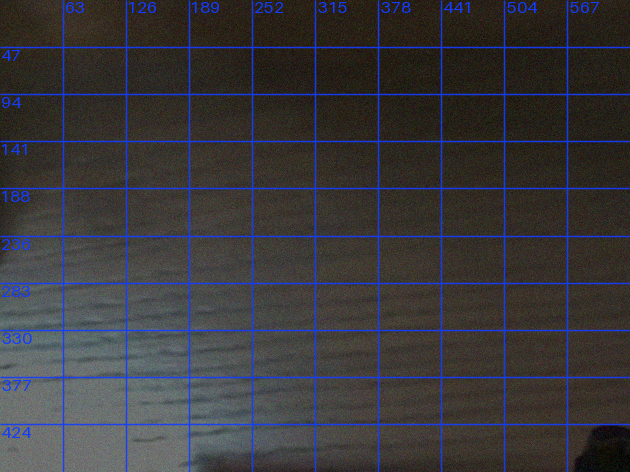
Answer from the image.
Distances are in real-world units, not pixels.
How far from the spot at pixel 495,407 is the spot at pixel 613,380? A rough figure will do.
25mm

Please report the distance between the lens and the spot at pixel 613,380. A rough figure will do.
188mm

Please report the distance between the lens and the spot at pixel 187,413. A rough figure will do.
177mm

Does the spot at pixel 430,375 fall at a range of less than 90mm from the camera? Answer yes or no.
no

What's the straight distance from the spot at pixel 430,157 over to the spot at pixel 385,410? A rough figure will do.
55mm

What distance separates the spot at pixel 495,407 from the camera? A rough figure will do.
186mm

